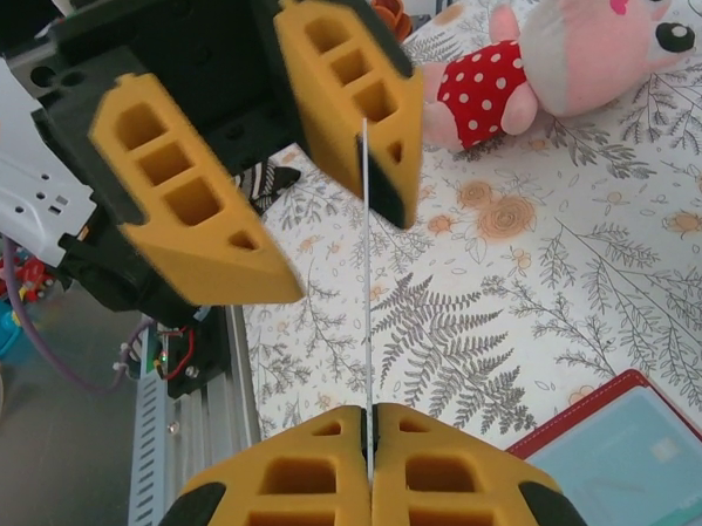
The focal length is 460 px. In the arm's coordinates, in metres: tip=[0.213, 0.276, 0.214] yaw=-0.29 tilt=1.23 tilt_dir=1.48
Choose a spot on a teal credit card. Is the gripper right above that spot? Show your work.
Teal credit card: at (641, 479)
Spot straight below the gripper: below the picture
Offset right in the picture ≈ 0.046 m
Offset up in the picture ≈ 0.030 m
Picture right, in the arm's axes = (cos(yaw), sin(yaw)) = (cos(-0.29), sin(-0.29)) = (0.958, -0.286)
Picture up, in the arm's axes = (-sin(yaw), cos(yaw)) = (0.286, 0.958)
Move = offset right × picture right + offset up × picture up = 0.046 × (0.958, -0.286) + 0.030 × (0.286, 0.958) = (0.053, 0.016) m
Goal = tip + move = (0.213, 0.276) + (0.053, 0.016) = (0.266, 0.292) m
Length of the move = √(0.053² + 0.016²) = 0.055 m
Lined up (within 0.02 m)? 0.055 ≥ 0.02, so no
